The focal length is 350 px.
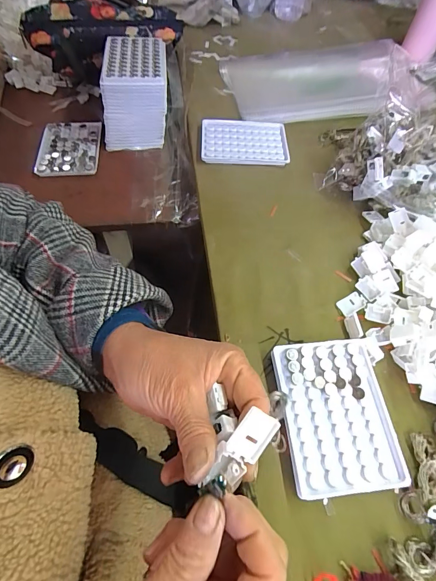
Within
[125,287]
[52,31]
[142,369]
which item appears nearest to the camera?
[142,369]

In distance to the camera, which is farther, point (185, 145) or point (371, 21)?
point (371, 21)

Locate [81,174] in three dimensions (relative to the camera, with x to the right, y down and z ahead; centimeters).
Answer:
(-21.3, -18.1, 54.3)

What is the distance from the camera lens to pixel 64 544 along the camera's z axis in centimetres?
20.8

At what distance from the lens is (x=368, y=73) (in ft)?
1.98

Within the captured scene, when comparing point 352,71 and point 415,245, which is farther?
point 352,71

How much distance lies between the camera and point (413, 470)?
12.37 inches

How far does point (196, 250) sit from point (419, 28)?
602mm

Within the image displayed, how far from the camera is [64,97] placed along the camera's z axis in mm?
651

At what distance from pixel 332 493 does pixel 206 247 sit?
0.28 m

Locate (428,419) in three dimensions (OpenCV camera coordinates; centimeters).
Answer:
(20.2, 12.3, 33.8)

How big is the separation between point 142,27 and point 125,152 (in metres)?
0.19

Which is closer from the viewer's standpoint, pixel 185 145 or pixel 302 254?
pixel 302 254

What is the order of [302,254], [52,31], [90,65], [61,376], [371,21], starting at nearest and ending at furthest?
1. [61,376]
2. [302,254]
3. [52,31]
4. [90,65]
5. [371,21]

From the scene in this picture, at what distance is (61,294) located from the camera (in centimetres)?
27.5

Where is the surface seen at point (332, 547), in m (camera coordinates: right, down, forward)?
(0.091, 0.203, 0.285)

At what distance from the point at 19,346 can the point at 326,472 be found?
258mm

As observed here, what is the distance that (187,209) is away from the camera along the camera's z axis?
51.7 cm

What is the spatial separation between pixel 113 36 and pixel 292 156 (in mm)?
336

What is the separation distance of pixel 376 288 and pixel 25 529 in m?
0.37

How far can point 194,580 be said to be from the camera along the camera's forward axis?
0.17 meters

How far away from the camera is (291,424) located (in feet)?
1.05

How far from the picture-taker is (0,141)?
56.7cm
